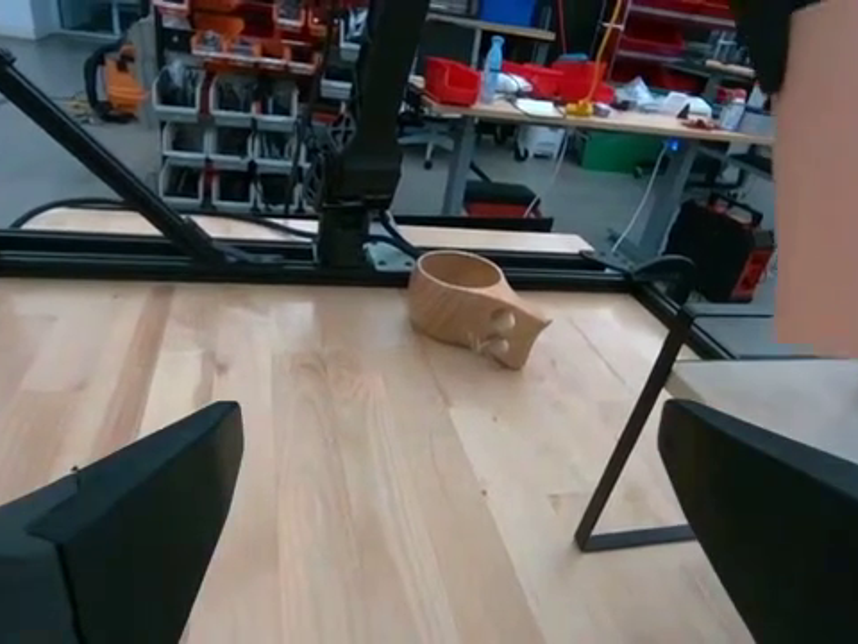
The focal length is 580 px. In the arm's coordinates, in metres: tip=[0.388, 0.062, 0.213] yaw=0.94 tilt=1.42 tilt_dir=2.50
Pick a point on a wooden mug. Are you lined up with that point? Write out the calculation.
Wooden mug: at (469, 312)
Spot straight below the gripper: below the picture
Gap right in the picture ≈ 0.075 m
Gap up in the picture ≈ 0.384 m
Picture right, in the arm's axes = (cos(yaw), sin(yaw)) = (cos(0.94), sin(0.94)) = (0.590, 0.808)
Picture up, in the arm's axes = (-sin(yaw), cos(yaw)) = (-0.808, 0.590)
Move = gap right · picture right + gap up · picture up = 0.075 · (0.590, 0.808) + 0.384 · (-0.808, 0.590) = (-0.266, 0.287) m
New position = tip + move = (0.388, 0.062) + (-0.266, 0.287) = (0.122, 0.349) m
Distance to move = √((-0.266)² + 0.287²) = 0.391 m
Lined up (within 0.02 m)? 0.391 ≥ 0.02, so no
